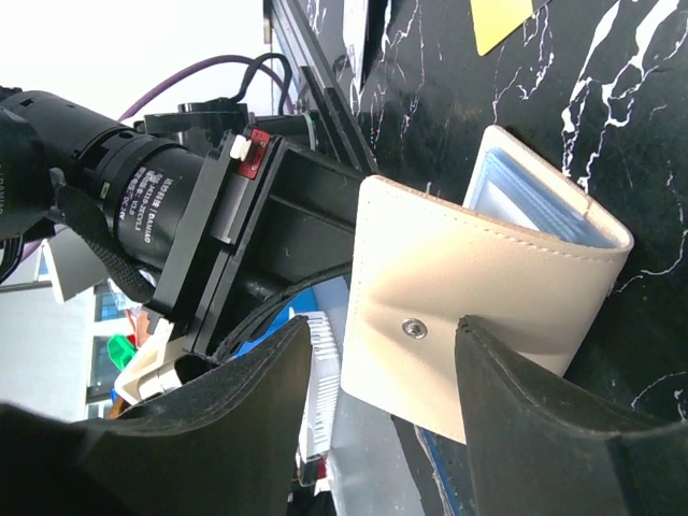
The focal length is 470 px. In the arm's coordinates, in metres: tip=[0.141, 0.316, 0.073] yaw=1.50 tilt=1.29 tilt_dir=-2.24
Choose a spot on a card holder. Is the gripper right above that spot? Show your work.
Card holder: at (448, 263)
Spot straight below the gripper: (398, 319)
Offset right in the picture: about 0.013 m
Offset up in the picture: about 0.021 m
Picture right, in the arm's axes = (cos(yaw), sin(yaw)) = (cos(1.50), sin(1.50)) = (0.071, 0.997)
Picture up, in the arm's axes = (-sin(yaw), cos(yaw)) = (-0.997, 0.071)
Move = offset right * picture right + offset up * picture up = 0.013 * (0.071, 0.997) + 0.021 * (-0.997, 0.071) = (-0.020, 0.014) m
New position = tip + move = (0.141, 0.316) + (-0.020, 0.014) = (0.121, 0.330) m
Length of the move = sqrt((-0.020)^2 + 0.014^2) = 0.024 m
Lined up (within 0.02 m)? 0.024 >= 0.02, so no
